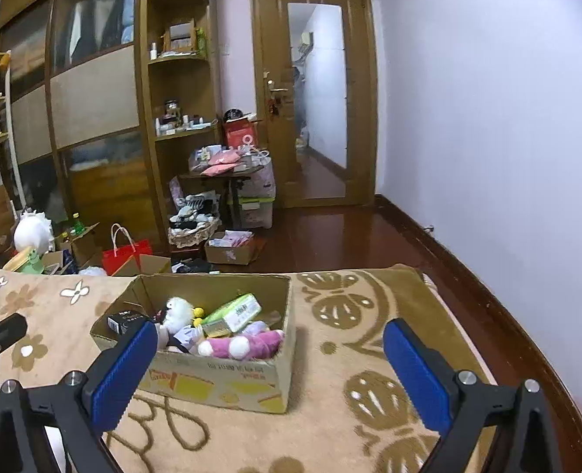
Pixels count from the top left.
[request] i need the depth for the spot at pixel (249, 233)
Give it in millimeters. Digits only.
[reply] 1421
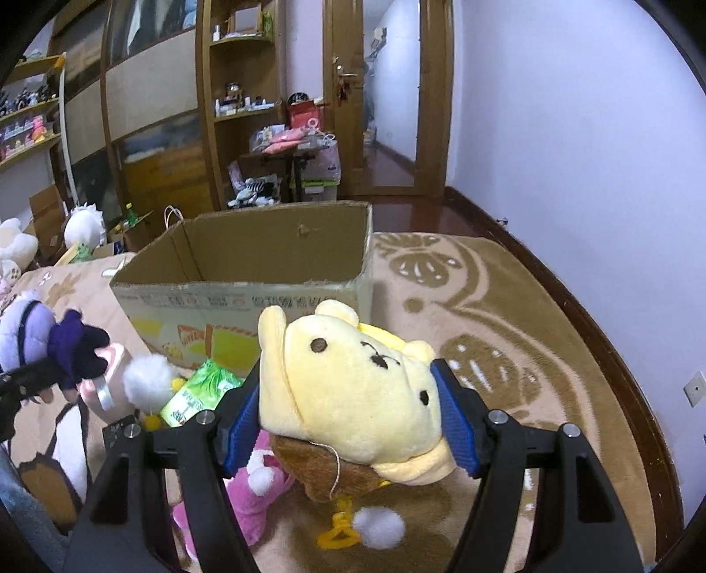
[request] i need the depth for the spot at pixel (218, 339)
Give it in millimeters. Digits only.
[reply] 201
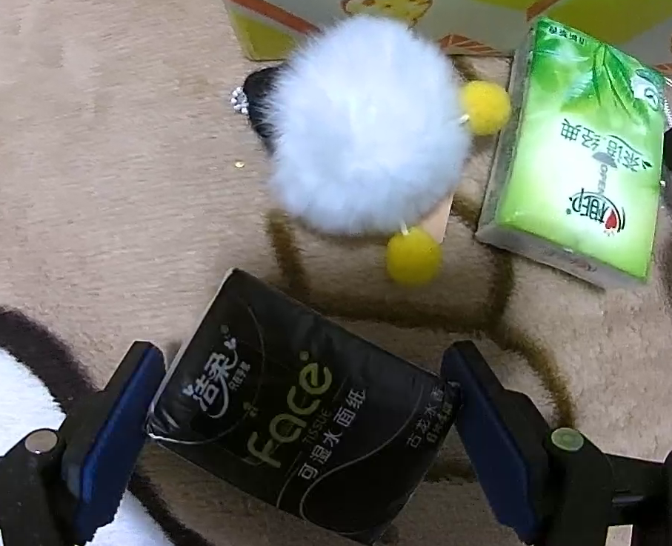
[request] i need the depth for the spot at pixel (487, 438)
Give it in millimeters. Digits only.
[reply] 88
